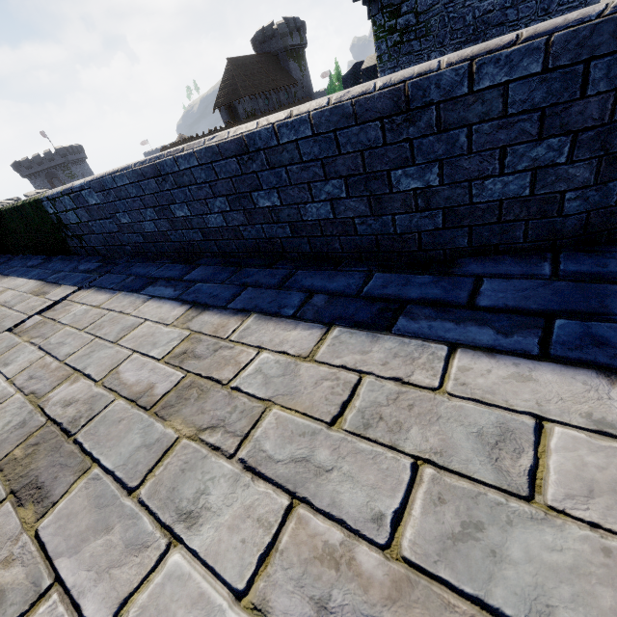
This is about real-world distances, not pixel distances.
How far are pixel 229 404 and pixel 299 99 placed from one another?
218 feet

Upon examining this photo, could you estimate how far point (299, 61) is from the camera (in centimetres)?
5666

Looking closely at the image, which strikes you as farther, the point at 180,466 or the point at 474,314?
the point at 474,314

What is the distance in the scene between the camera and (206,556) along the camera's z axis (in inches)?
37.5

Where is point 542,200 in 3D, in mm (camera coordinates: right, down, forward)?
(1203, -558, 1587)

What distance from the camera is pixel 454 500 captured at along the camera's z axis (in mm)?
896

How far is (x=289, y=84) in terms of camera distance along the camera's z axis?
5431cm

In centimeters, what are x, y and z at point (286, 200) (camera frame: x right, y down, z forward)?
(-16, -80, 227)

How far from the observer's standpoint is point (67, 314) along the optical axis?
3.06m

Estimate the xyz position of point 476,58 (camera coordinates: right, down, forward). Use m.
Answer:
(0.74, -1.11, 1.36)

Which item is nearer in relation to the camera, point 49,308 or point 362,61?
point 49,308

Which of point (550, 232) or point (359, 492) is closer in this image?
point (359, 492)

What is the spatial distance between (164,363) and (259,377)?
0.74 metres

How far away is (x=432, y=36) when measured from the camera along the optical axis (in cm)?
1297

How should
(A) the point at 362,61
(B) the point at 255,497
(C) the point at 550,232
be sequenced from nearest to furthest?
(B) the point at 255,497 < (C) the point at 550,232 < (A) the point at 362,61

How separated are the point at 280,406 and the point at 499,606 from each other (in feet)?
3.02

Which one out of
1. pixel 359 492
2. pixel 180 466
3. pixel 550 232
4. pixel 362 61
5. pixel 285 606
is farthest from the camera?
pixel 362 61

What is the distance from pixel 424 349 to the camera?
4.57 ft

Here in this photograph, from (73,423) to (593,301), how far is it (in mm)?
2614

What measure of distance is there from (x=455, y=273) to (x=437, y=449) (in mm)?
1112

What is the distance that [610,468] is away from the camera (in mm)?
857

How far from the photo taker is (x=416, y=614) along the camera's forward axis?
2.44 ft

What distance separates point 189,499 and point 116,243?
4089 millimetres
